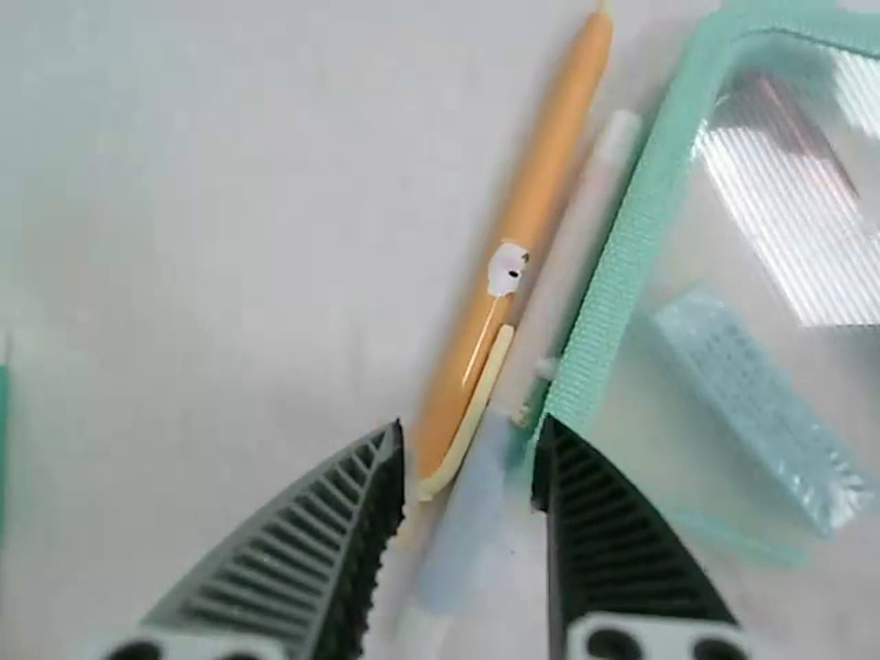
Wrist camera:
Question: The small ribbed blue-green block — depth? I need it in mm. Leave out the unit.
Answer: 156

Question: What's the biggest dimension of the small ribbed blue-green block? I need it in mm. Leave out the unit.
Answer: 67

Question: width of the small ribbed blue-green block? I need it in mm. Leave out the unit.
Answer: 18

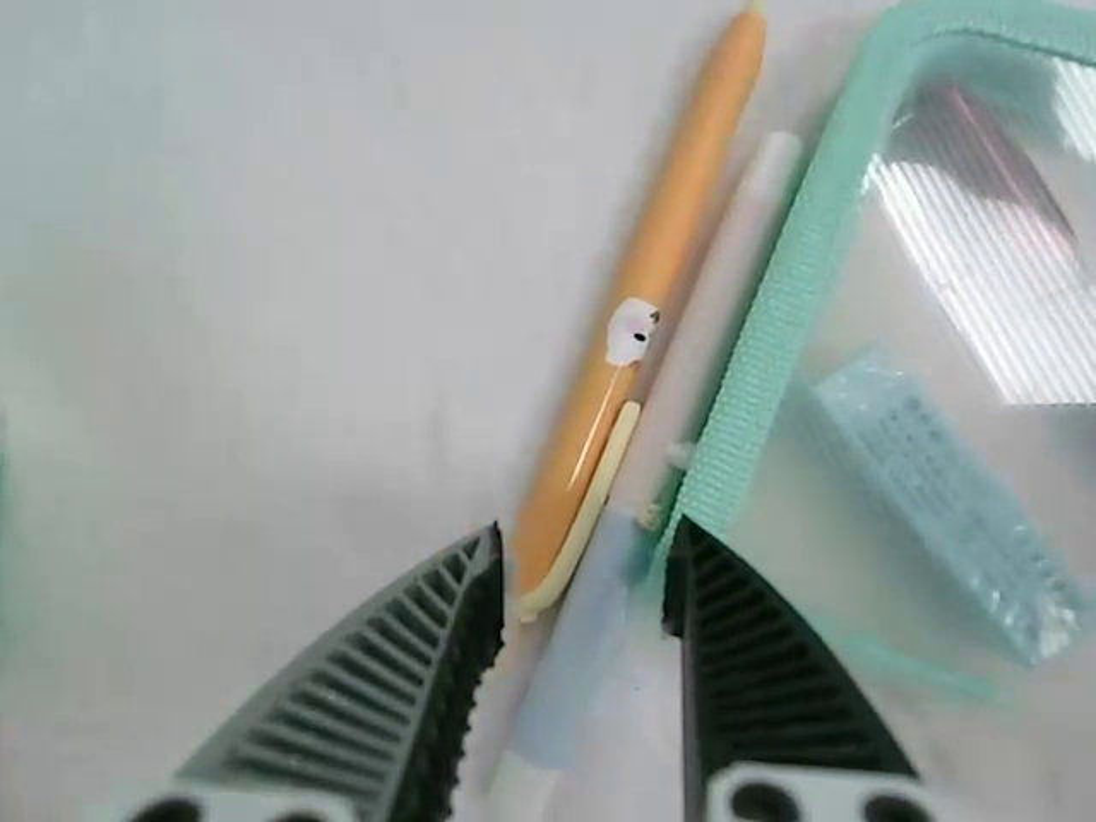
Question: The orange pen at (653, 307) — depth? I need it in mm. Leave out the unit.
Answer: 160

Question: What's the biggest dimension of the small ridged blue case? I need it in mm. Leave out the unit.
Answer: 66

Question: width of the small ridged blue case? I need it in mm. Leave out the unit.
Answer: 19

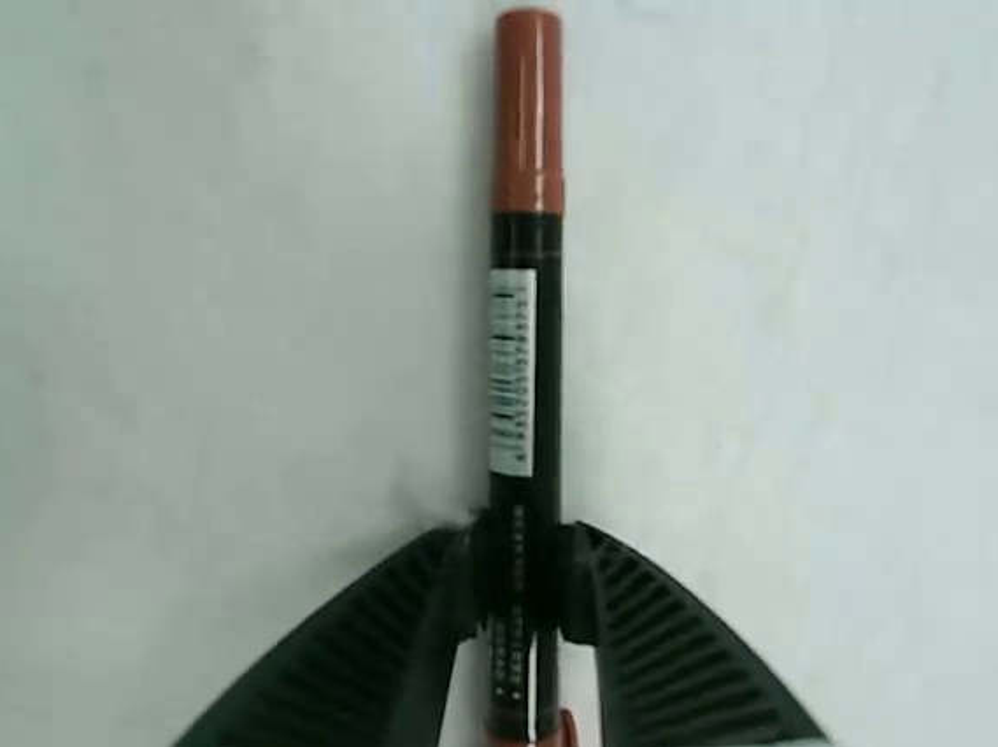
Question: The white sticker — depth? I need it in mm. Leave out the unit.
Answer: 127

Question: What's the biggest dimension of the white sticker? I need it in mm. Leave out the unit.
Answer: 33

